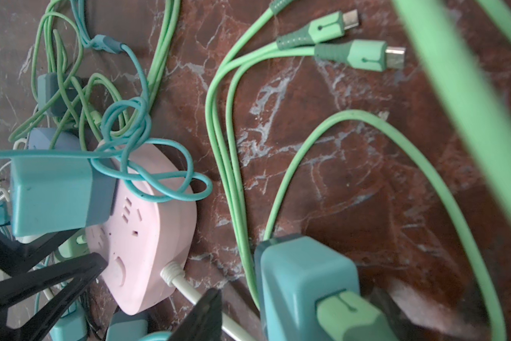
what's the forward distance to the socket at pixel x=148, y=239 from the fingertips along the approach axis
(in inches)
Around 2.2 in.
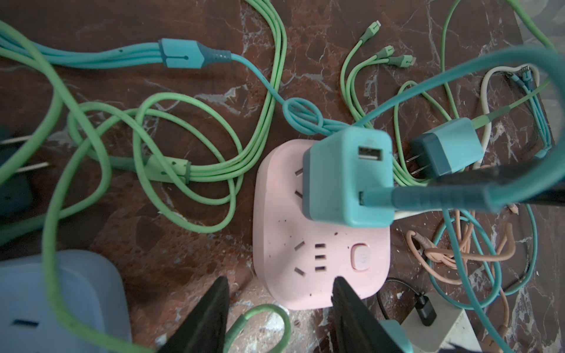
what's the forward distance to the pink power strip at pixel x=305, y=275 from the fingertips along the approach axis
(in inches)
Around 0.8 in.
